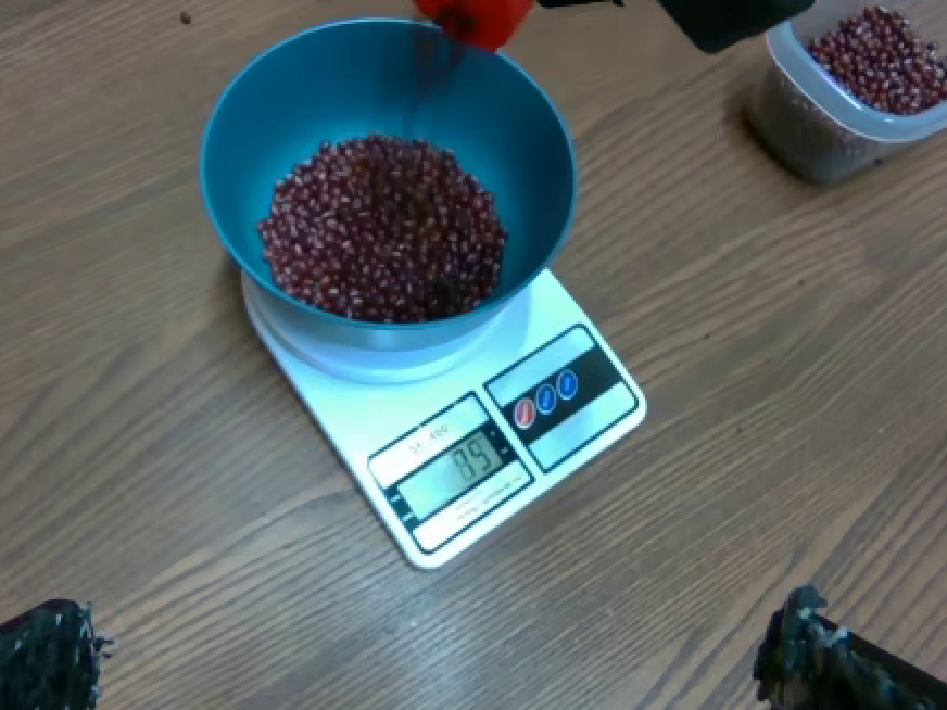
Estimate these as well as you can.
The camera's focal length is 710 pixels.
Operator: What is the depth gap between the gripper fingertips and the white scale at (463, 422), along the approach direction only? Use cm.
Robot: 24.3 cm
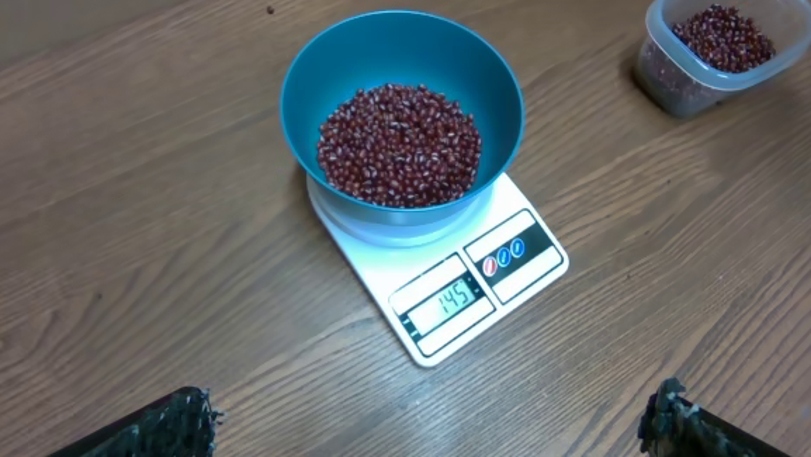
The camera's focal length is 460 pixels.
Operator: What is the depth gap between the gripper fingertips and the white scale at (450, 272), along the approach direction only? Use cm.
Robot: 24.3 cm
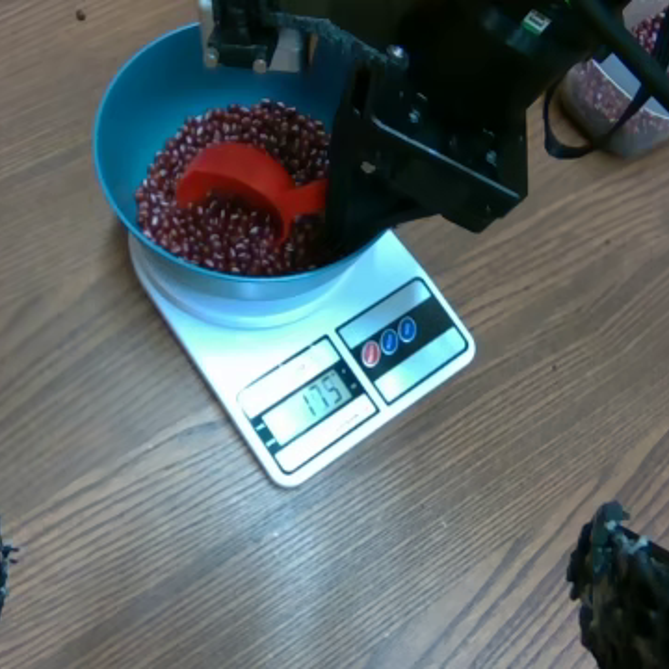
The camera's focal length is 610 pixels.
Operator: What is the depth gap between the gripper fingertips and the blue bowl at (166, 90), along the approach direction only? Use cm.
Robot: 30.3 cm
